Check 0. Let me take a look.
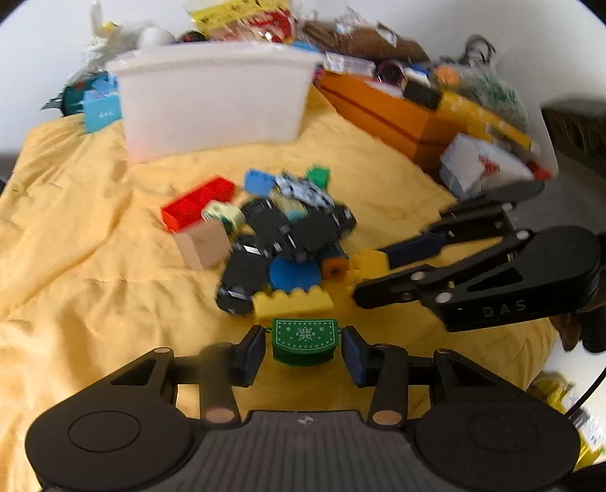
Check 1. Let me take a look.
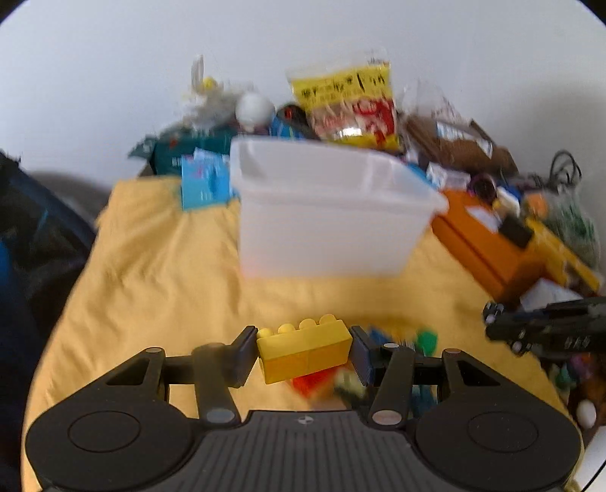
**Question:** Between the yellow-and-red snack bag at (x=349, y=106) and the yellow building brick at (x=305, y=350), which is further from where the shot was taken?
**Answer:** yellow-and-red snack bag

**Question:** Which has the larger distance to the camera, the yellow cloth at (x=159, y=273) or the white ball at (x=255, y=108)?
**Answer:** white ball

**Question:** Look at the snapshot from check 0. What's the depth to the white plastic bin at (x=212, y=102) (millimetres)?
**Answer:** 280

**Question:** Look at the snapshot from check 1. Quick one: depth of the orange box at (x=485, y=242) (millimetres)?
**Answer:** 416

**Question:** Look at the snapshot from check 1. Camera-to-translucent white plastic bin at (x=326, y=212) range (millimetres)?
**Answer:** 296

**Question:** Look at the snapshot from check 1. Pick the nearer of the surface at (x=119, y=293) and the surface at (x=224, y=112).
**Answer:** surface at (x=119, y=293)

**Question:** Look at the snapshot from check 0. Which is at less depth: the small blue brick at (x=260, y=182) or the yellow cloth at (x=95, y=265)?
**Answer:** yellow cloth

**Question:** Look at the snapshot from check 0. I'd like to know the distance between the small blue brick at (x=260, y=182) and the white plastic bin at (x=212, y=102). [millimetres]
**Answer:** 130

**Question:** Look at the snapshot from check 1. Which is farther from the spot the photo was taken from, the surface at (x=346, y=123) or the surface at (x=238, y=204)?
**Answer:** surface at (x=346, y=123)

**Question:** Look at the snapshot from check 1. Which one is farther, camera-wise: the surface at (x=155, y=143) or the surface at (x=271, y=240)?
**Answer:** surface at (x=155, y=143)

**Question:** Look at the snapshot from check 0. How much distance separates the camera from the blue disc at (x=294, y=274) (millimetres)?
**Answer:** 203

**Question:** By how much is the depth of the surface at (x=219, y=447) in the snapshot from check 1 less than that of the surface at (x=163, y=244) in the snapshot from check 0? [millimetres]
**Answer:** 159

